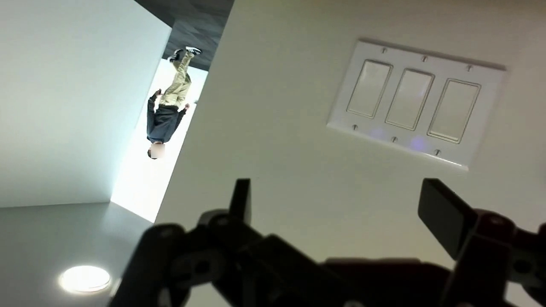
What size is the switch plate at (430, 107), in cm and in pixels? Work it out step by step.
Physical span ≈ 16.4 cm
Edge pixels: (344, 74), (489, 119)
Apparent span = √((489 - 344)² + (119 - 74)²) = 152 px
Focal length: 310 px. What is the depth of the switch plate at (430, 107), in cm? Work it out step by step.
Depth = focal length · physical span / apparent span = 310 · 16.4 / 152 = 33.4 cm
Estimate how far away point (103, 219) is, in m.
3.248
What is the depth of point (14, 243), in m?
2.553
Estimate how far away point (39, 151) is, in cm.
311.5
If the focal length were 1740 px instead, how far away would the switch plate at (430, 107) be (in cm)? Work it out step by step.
Depth = focal length · physical span / apparent span = 1740 · 16.4 / 152 = 187.7 cm
